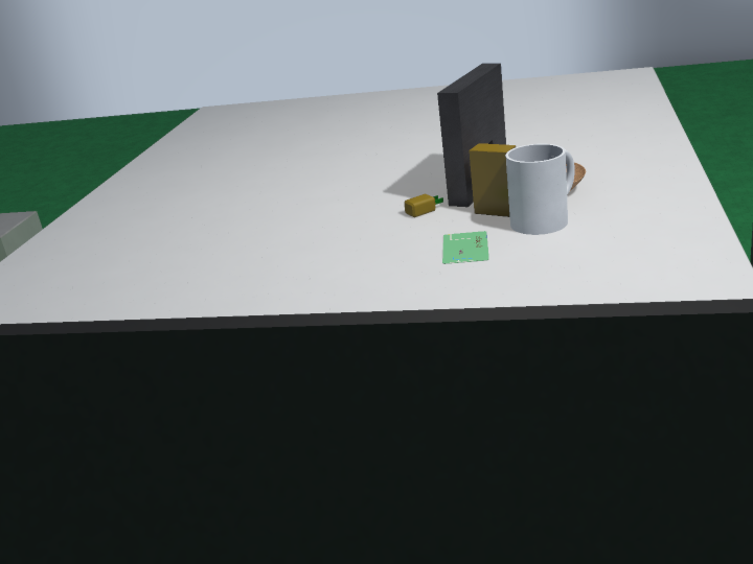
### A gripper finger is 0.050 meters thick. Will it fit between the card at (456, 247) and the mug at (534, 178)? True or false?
False

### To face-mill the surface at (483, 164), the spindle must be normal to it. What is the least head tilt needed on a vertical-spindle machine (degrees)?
90°

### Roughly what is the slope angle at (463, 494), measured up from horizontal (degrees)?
90°

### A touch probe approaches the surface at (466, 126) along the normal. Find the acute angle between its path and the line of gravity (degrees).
90°

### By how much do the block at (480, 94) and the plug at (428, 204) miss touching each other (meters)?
0.006 meters

